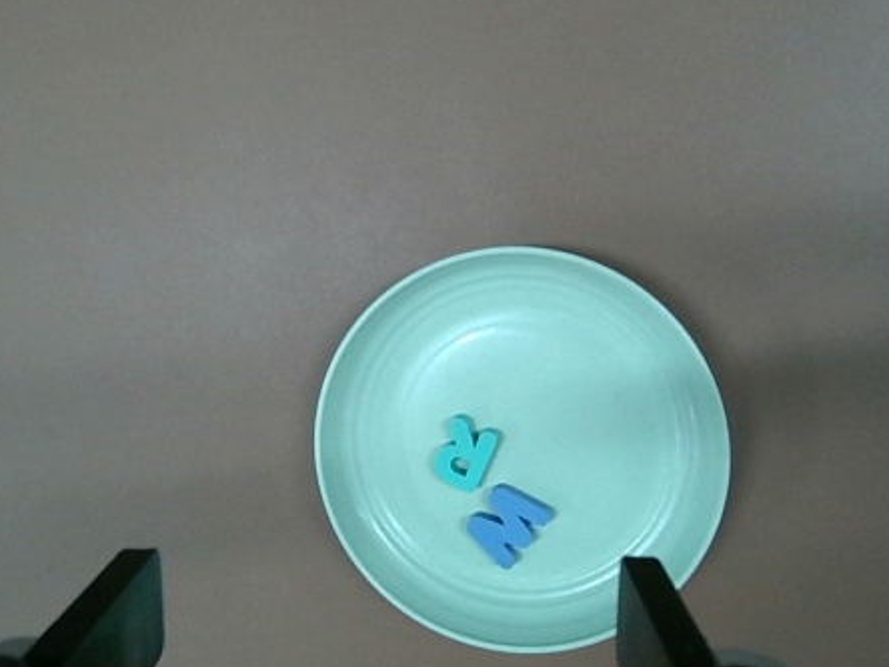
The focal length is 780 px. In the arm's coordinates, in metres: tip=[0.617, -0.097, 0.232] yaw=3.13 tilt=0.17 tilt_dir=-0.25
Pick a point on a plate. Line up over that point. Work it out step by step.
Plate: at (635, 353)
Going straight down, the gripper lands at: (497, 400)
Offset right in the image ≈ 0.068 m
Offset up in the image ≈ 0.025 m
Image right, in the arm's axes = (cos(yaw), sin(yaw)) = (cos(3.13), sin(3.13)) = (-1.000, 0.012)
Image up, in the arm's axes = (-sin(yaw), cos(yaw)) = (-0.012, -1.000)
Move = offset right × image right + offset up × image up = 0.068 × (-1.000, 0.012) + 0.025 × (-0.012, -1.000) = (-0.068, -0.024) m
Goal = tip + move = (0.617, -0.097) + (-0.068, -0.024) = (0.549, -0.121) m
Distance to move = √((-0.068)² + (-0.024)²) = 0.072 m
Lined up before the move (within 0.02 m)? 0.072 ≥ 0.02, so no
